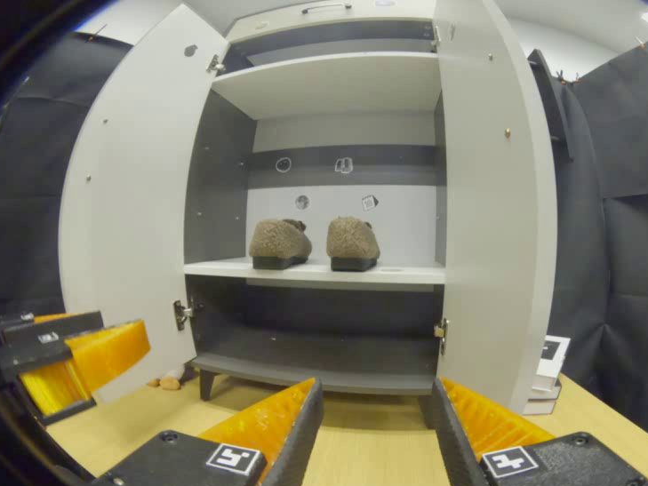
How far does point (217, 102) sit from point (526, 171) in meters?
0.673

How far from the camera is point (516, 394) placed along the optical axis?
127mm

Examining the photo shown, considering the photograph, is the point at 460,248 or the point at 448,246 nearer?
the point at 460,248

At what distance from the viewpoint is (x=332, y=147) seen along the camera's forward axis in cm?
70.6

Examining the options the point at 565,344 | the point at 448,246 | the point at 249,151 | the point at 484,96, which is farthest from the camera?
the point at 249,151

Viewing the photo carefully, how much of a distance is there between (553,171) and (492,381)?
0.178m

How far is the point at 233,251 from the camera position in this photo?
0.698 m

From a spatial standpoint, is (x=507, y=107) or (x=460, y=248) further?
(x=460, y=248)

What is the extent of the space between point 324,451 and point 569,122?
4.895ft

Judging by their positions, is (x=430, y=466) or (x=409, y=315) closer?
(x=430, y=466)

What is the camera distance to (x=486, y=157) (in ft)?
0.692

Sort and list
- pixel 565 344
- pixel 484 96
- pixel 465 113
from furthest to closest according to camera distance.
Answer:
pixel 565 344 → pixel 465 113 → pixel 484 96

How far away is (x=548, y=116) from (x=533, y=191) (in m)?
1.195

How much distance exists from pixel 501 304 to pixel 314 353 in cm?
43.7

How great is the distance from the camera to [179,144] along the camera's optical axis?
1.540 ft

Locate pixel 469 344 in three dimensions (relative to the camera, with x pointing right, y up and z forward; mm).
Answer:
(142, -113, 237)

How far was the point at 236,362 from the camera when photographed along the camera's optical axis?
482 millimetres

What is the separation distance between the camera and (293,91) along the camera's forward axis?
602 millimetres

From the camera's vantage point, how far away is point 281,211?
73.8cm

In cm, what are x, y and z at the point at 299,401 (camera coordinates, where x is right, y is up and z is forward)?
(-1.5, -8.4, 11.7)

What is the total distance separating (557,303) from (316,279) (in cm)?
91.8

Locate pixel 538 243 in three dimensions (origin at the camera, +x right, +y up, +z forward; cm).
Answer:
(11.9, 0.2, 12.7)

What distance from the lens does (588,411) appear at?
0.937 feet
